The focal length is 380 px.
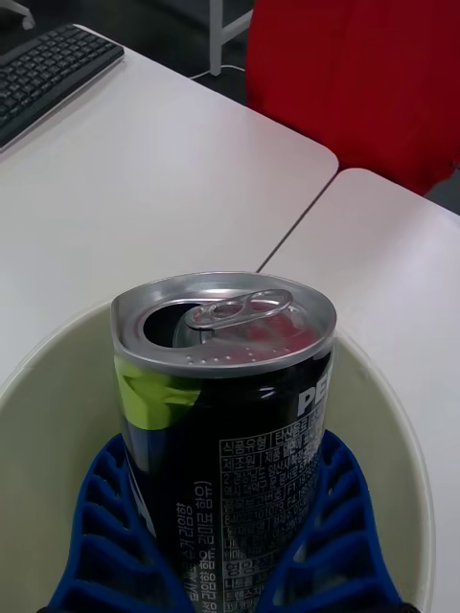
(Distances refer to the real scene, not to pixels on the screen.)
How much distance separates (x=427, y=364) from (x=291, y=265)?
0.199 metres

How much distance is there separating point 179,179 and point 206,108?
16.5 centimetres

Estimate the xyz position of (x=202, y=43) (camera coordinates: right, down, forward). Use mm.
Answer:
(-140, -1427, 2008)

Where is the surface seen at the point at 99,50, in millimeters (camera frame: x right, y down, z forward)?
(-227, -454, 654)

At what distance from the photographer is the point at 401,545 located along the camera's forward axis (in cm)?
16.5

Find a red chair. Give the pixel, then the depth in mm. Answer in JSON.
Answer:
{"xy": [365, 86], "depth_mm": 509}

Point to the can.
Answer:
(231, 422)

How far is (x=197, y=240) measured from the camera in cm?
50.1

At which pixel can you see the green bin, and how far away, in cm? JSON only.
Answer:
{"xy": [402, 459], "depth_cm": 17.4}

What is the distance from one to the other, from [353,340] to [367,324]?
0.029 m

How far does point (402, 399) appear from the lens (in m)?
0.412

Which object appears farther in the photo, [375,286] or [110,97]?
[110,97]

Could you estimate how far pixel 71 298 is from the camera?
45.7cm

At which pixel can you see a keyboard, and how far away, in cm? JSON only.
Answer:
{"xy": [47, 57], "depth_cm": 62.6}

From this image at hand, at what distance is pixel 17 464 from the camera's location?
0.637ft

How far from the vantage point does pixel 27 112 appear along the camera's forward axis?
0.572 m

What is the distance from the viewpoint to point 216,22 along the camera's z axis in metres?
1.640

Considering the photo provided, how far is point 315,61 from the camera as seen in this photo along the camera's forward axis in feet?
1.703

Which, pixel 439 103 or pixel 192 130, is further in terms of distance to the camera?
pixel 192 130

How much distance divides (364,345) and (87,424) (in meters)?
0.320

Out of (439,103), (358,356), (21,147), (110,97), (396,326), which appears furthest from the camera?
(110,97)
